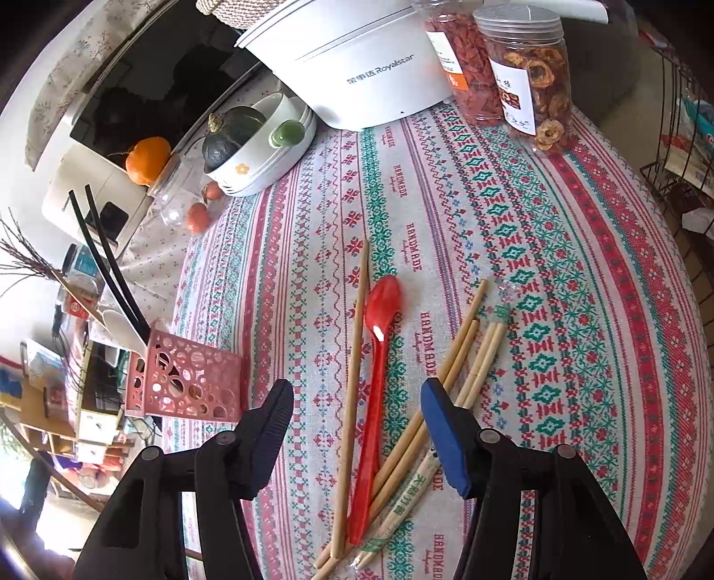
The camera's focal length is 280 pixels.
Measured from the camera, the farther of the point at 368,407 and the point at 168,270 is the point at 168,270.
From the camera, the point at 476,116 is more distant than the point at 486,336 by 3.7 centimeters.
Measured point to point, the point at 476,116 and the point at 343,121 are 14.2 centimeters apart.
The distance between the lens and the point at 456,436 is 7.6 centimeters.
Between the point at 343,121 and the point at 575,444, the object deeper in the scene is the point at 343,121.
